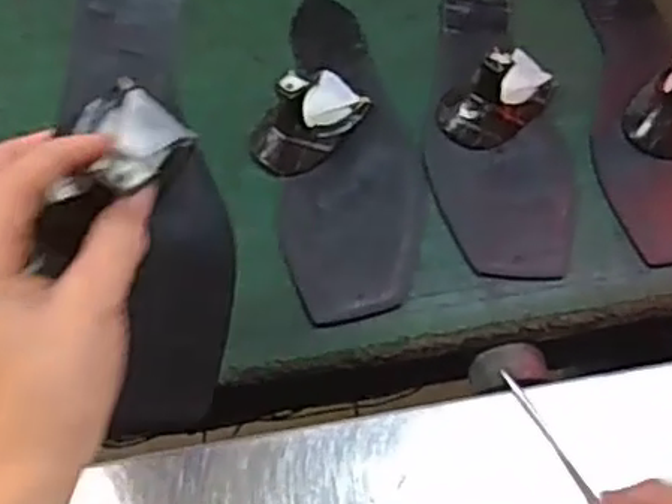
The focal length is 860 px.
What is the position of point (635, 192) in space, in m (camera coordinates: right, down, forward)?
(0.177, -0.035, 0.500)

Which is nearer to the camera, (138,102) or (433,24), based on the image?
(138,102)

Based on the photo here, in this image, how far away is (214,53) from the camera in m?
0.571

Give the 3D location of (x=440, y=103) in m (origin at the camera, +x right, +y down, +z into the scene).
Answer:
(0.065, -0.092, 0.533)

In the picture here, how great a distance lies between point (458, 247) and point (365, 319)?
0.068 meters

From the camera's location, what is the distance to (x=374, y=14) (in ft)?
1.883

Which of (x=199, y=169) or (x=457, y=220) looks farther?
(x=457, y=220)

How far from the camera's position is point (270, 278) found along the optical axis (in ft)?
1.617

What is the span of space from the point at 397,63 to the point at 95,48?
0.227 metres

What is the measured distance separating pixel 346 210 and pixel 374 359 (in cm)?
9.2

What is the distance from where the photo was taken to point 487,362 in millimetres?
468

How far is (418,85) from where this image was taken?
54.3cm

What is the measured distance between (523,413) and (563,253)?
0.105 metres

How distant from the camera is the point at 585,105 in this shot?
529mm

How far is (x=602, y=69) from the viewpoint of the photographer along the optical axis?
1.775ft

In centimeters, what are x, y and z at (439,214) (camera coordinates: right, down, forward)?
(6.0, -2.2, 50.0)

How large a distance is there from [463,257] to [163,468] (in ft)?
0.637

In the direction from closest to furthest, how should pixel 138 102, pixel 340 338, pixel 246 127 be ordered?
pixel 138 102 → pixel 340 338 → pixel 246 127

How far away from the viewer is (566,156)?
0.512 meters

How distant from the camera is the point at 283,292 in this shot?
48.6 centimetres

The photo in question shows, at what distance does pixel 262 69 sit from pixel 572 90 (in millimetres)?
199

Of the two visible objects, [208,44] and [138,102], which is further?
[208,44]

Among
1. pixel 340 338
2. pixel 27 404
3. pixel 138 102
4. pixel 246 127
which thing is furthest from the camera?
pixel 246 127
